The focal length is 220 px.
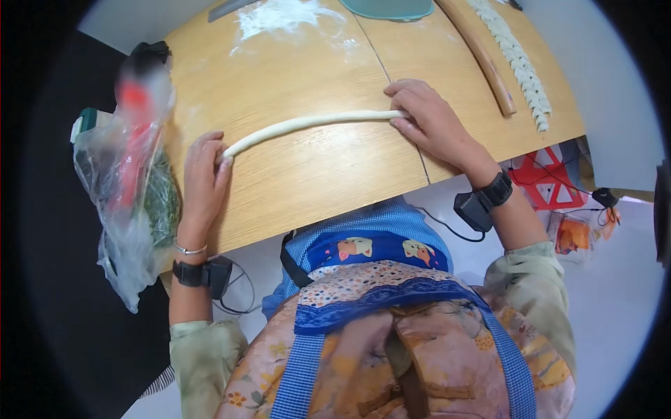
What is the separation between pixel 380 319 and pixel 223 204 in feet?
0.933

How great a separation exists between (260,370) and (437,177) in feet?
1.076

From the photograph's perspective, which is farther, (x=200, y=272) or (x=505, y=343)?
(x=200, y=272)

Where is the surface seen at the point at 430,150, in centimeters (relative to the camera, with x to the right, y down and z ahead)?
(11.6, -8.7, 26.9)

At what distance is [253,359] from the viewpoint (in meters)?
0.153

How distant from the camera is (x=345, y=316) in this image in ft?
0.655

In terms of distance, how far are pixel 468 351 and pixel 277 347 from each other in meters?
0.175

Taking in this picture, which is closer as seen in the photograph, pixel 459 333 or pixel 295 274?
pixel 459 333

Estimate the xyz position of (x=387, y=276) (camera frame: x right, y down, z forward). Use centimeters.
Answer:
(5.1, 7.5, 25.0)

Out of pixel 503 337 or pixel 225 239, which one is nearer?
pixel 503 337

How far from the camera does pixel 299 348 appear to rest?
0.563 ft

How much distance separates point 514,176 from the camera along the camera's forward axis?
3.011 ft

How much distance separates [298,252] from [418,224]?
0.268m

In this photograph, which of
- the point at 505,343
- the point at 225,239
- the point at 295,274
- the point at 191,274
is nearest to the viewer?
the point at 505,343

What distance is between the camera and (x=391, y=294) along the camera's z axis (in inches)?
8.18

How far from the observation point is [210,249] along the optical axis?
0.313 m

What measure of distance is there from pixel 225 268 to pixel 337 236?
0.716 ft

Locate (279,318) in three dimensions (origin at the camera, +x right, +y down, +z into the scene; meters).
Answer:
(-0.071, 0.114, 0.208)

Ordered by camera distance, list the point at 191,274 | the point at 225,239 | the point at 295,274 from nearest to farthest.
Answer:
the point at 191,274
the point at 225,239
the point at 295,274

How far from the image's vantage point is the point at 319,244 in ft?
1.358

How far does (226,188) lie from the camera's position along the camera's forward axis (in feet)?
0.975

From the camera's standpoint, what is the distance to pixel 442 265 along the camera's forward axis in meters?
0.393

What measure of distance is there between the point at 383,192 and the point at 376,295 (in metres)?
0.147
